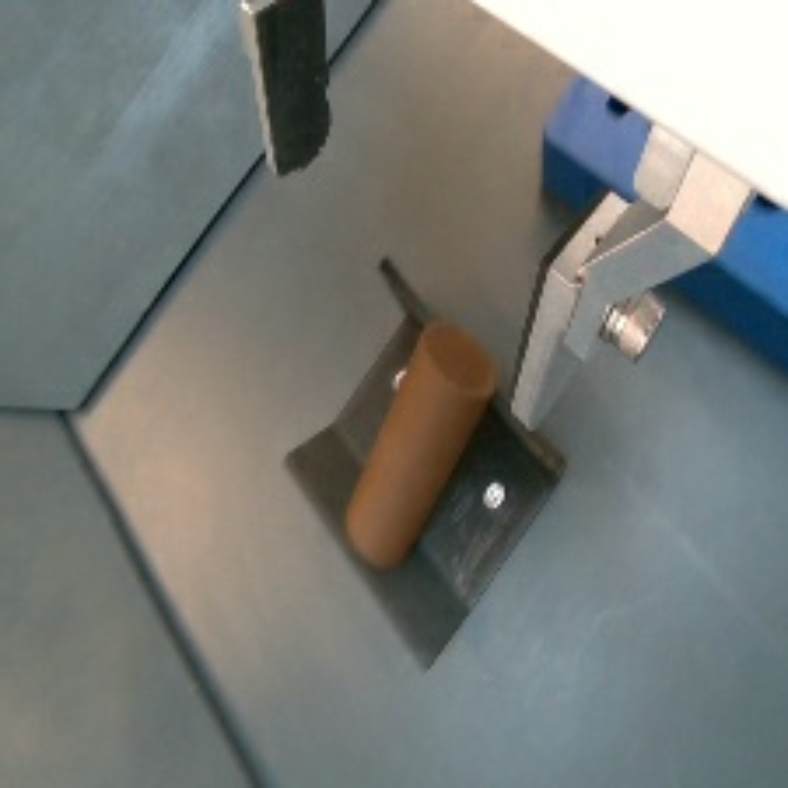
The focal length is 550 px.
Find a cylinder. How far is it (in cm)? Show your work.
Position in the image: (446, 390)
Opposite edges: (379, 431), (453, 463)
Size in pixels = sqrt((453 - 379)^2 + (463 - 431)^2) = 81 px
Physical size: about 3.9 cm
Distance from the camera = focal length * physical size / size in pixels = 550 * 3.9 / 81 = 26.5 cm
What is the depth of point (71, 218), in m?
0.381
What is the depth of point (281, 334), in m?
0.380
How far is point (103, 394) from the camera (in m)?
0.413
